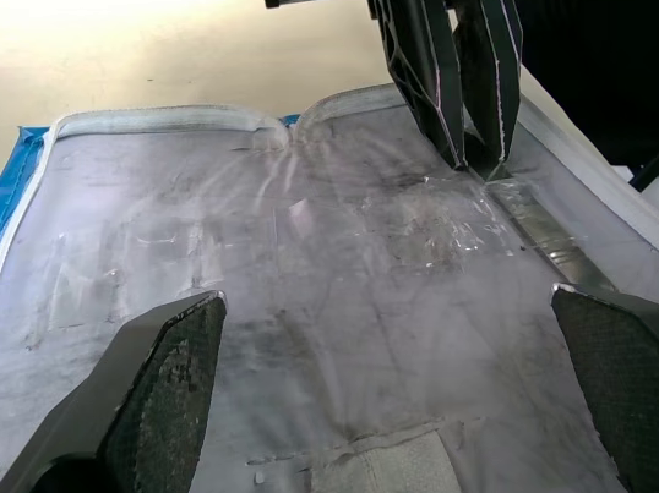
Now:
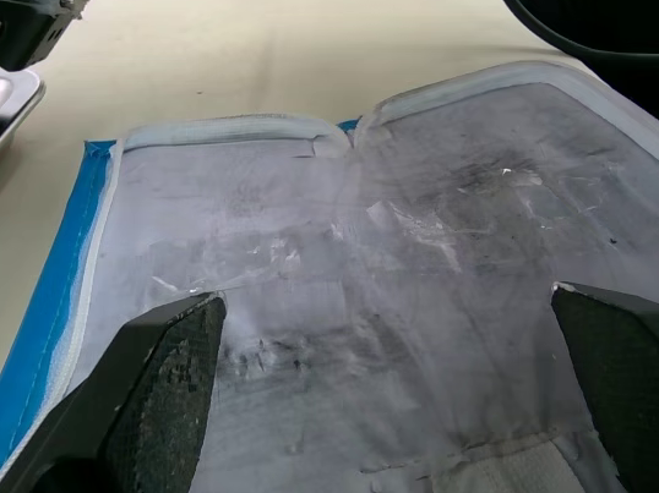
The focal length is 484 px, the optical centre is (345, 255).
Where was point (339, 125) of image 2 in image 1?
[282, 119]
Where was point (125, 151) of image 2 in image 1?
[59, 138]
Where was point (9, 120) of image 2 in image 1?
out of view
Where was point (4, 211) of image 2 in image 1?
out of view
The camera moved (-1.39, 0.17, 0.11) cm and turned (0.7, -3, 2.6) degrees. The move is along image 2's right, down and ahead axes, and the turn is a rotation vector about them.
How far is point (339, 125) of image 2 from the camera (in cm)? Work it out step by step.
Same point in image 1: (282, 119)
Lens distortion: small
Corrected for the turn = (282, 119) rotated by (-0.7, 3, -2.6) degrees = (302, 129)
Disparity in x = 302 - 339 = -37 px
Pixels from centre = 302 - 345 = -43 px
Depth = (focal length * move right - pixels from centre * move ahead) / disparity = (484 * (-1.39) - (-43) * 0.11) / (-37) = (-672.76 - (-4.73)) / (-37) = -668.03 / (-37) = 18.1 cm
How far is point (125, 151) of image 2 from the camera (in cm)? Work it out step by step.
Same point in image 1: (59, 138)
Lens distortion: small
Corrected for the turn = (59, 138) rotated by (-0.7, 3, -2.6) degrees = (88, 160)
Disparity in x = 88 - 125 = -37 px
Pixels from centre = 88 - 345 = -257 px
Depth = (focal length * move right - pixels from centre * move ahead) / disparity = (484 * (-1.39) - (-257) * 0.11) / (-37) = (-672.76 - (-28.27)) / (-37) = -644.49 / (-37) = 17.4 cm
